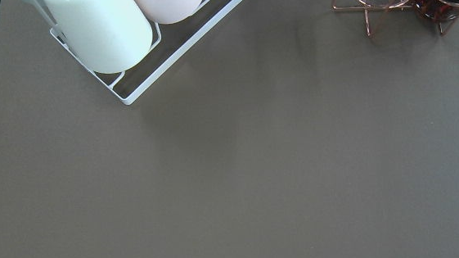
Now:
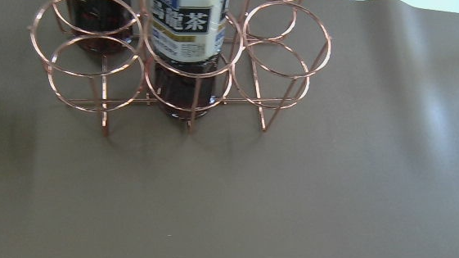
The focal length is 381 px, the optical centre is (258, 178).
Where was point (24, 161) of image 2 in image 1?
[308, 58]
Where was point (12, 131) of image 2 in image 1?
[296, 34]
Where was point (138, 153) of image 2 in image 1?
[397, 52]
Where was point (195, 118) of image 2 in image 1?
[448, 21]
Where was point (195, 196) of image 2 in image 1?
[450, 90]
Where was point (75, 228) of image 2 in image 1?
[353, 112]
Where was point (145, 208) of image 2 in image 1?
[407, 99]
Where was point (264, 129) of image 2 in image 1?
out of view
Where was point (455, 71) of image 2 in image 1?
out of view
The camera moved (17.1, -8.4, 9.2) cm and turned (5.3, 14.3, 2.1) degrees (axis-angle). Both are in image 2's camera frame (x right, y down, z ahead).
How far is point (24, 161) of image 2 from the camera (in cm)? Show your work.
Same point in image 1: (308, 58)
Lens distortion: small
Without the rotation = (308, 58) rotated by (-5.3, -14.3, -2.1) degrees = (209, 96)
Parallax in x = 209 - 24 = 185 px
Pixels from centre = 209 - 258 = -49 px
Depth = (focal length * move right - pixels from centre * move ahead) / parallax = (381 * 17.1 - (-49) * 9.2) / 185 = (6515.1 - (-450.8)) / 185 = 6965.9 / 185 = 37.7 cm
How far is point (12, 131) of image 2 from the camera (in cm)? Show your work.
Same point in image 1: (296, 34)
Lens distortion: small
Without the rotation = (296, 34) rotated by (-5.3, -14.3, -2.1) degrees = (196, 73)
Parallax in x = 196 - 12 = 184 px
Pixels from centre = 196 - 258 = -62 px
Depth = (focal length * move right - pixels from centre * move ahead) / parallax = (381 * 17.1 - (-62) * 9.2) / 184 = (6515.1 - (-570.4)) / 184 = 7085.5 / 184 = 38.5 cm
